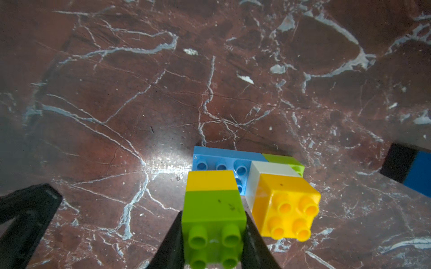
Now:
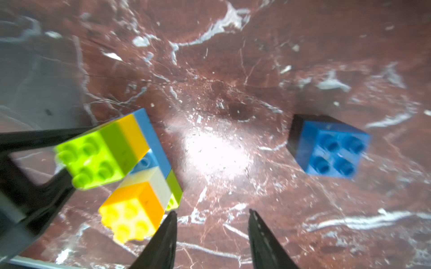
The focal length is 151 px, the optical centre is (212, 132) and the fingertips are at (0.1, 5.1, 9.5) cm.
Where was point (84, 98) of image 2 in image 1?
[201, 117]
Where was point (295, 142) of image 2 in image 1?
[390, 168]
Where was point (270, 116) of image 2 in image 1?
[372, 144]
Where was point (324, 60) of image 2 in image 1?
[422, 101]
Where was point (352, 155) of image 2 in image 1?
out of view
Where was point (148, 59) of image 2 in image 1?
[279, 86]
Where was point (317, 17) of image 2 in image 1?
[424, 68]
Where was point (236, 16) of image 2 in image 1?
[364, 59]
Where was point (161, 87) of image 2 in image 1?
[284, 112]
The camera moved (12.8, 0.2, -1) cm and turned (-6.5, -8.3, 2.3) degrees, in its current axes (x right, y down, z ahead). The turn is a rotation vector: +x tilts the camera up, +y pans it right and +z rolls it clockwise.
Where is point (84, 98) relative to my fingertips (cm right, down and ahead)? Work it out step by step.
Match in image 1: (201, 117)
Lens distortion: small
Corrected for the turn = (201, 117) rotated by (6.5, 8.3, -2.3) degrees = (222, 99)
Disparity in x = 222 - 84 = 138 px
Pixels from centre = 222 - 212 = 10 px
Depth = (focal length * move right - pixels from centre * move ahead) / disparity = (151 * 12.8 - 10 * (-1)) / 138 = (1932.8 - (-10)) / 138 = 1942.8 / 138 = 14.1 cm
Right of the camera ≈ -11.9 cm
Down from the camera ≈ -2.9 cm
Offset = (right, down, depth) - fingertips = (-11.9, -2.9, 14.1) - (0.1, 5.1, 9.5) = (-12.0, -8.0, 4.6) cm
Would closing now pinch that exact spot? no
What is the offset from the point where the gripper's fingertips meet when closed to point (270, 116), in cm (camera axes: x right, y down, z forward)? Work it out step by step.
Match in image 1: (372, 144)
Lens distortion: small
Corrected for the turn = (372, 144) rotated by (6.5, 8.3, -2.3) degrees = (427, 119)
Disparity in x = 427 - 270 = 157 px
Pixels from centre = 427 - 212 = 215 px
Depth = (focal length * move right - pixels from centre * move ahead) / disparity = (151 * 12.8 - 215 * (-1)) / 157 = (1932.8 - (-215)) / 157 = 2147.8 / 157 = 13.7 cm
Right of the camera = (x - centre x) * depth / focal length = (270 - 212) * 13.7 / 151 = 5.3 cm
Down from the camera = (y - centre y) * depth / focal length = (116 - 132) * 13.7 / 151 = -1.5 cm
Offset = (right, down, depth) - fingertips = (5.3, -1.5, 13.7) - (0.1, 5.1, 9.5) = (5.2, -6.6, 4.2) cm
Would closing now pinch that exact spot? no
